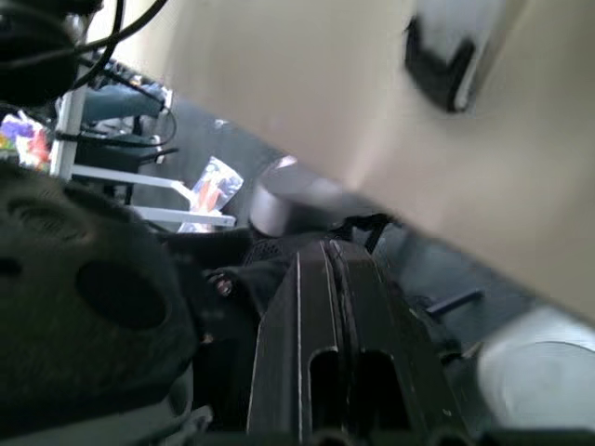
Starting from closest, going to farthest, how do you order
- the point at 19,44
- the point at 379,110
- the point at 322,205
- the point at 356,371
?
the point at 356,371 → the point at 379,110 → the point at 19,44 → the point at 322,205

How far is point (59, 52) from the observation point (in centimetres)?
22.6

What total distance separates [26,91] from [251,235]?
0.231 m

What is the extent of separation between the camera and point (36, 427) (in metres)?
0.085

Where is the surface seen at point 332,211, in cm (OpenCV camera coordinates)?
(3.4, -1.5, 37.8)

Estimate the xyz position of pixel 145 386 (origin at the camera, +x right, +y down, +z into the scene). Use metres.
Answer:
(-0.044, 0.046, 0.103)

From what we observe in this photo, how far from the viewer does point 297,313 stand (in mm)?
67

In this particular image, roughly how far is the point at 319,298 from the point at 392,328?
15 mm

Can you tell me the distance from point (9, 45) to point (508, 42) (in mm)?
261

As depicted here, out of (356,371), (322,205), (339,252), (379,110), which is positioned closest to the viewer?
(356,371)

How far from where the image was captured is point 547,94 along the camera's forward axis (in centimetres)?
11.5

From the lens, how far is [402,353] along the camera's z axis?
2.41 inches

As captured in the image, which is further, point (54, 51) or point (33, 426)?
point (54, 51)

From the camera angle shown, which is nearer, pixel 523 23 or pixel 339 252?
pixel 339 252

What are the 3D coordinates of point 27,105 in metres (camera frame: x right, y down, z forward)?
(-0.182, -0.081, 0.239)

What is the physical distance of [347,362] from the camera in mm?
63

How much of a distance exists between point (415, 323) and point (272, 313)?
2.8 cm

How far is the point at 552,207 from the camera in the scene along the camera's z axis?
115 millimetres

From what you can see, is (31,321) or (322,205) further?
(322,205)

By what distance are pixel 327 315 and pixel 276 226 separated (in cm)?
32.8

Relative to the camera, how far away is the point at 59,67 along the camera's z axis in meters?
0.231

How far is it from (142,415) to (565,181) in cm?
14.6

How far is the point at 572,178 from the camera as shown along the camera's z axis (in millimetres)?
112
